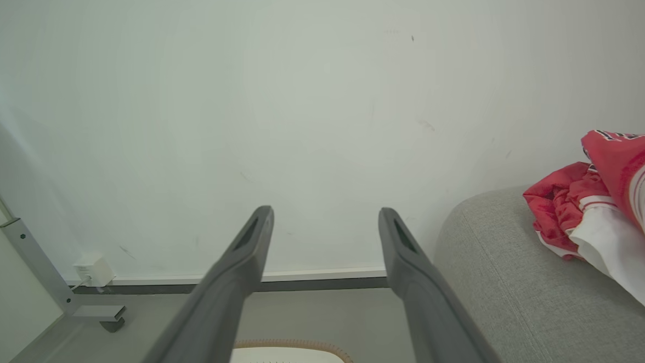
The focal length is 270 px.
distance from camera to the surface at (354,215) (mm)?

Approximately 659mm.

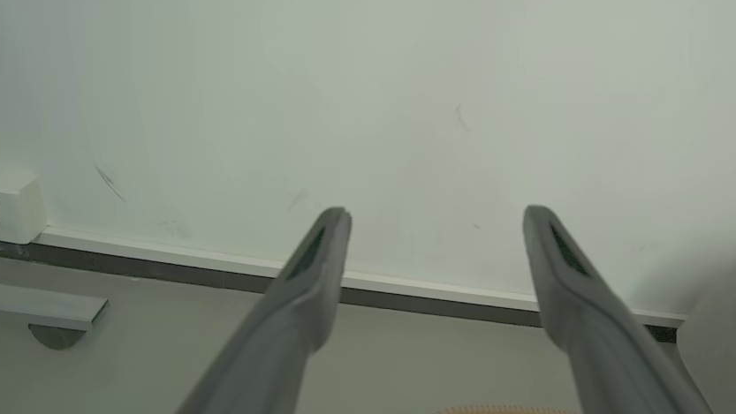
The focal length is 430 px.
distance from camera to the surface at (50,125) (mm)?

Approximately 622mm.

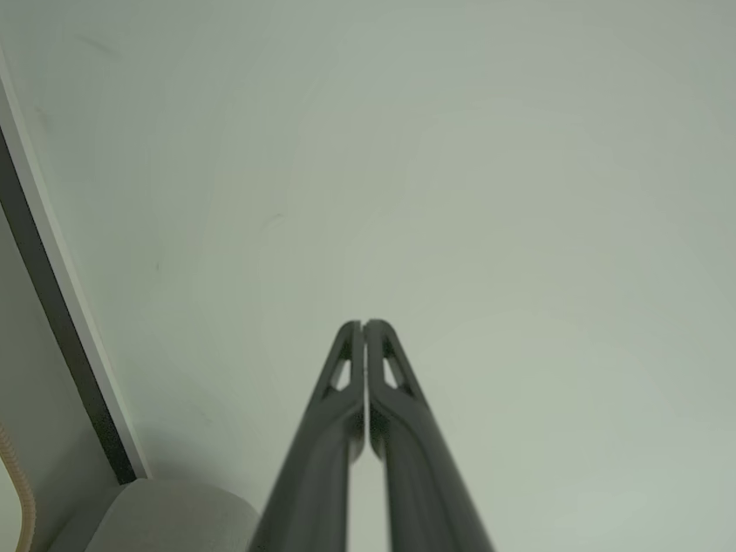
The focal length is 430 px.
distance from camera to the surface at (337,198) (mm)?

Approximately 563mm.

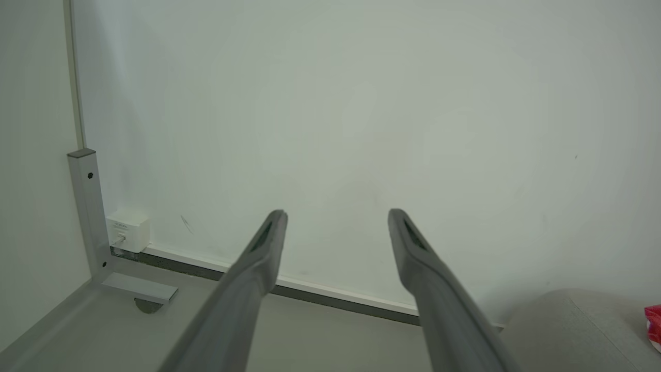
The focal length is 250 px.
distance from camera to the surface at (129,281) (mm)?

Approximately 585mm.

